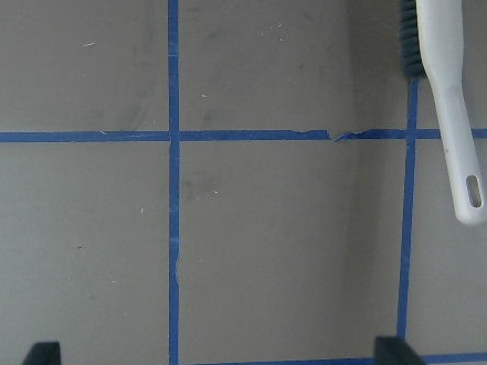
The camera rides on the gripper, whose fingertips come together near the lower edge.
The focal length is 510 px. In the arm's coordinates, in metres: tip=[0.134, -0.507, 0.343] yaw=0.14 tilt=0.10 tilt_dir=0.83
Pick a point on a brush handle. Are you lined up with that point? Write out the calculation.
Brush handle: at (457, 142)
Where the gripper would land: (166, 211)
Offset right in the picture ≈ 0.251 m
Offset up in the picture ≈ 0.062 m
Picture right, in the arm's axes = (cos(yaw), sin(yaw)) = (cos(0.14), sin(0.14)) = (0.990, 0.140)
Picture up, in the arm's axes = (-sin(yaw), cos(yaw)) = (-0.140, 0.990)
Move = offset right × picture right + offset up × picture up = 0.251 × (0.990, 0.140) + 0.062 × (-0.140, 0.990) = (0.240, 0.097) m
Target = tip + move = (0.134, -0.507) + (0.240, 0.097) = (0.374, -0.410) m
Distance to move = √(0.240² + 0.097²) = 0.259 m
Lined up (within 0.02 m)? 0.259 ≥ 0.02, so no
